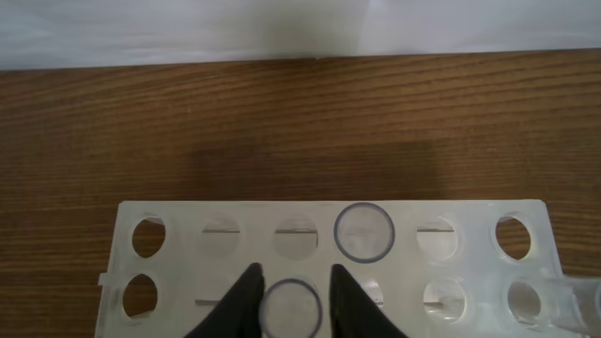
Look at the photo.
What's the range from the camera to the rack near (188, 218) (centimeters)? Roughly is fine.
13 centimeters.

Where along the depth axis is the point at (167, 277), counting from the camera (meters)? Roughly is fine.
0.13 meters.

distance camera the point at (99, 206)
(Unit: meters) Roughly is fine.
0.23 meters.

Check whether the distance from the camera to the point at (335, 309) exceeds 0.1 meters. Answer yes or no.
No.

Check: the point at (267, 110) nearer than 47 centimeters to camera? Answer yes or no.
Yes.

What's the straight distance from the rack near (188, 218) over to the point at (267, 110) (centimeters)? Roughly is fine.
14 centimeters.

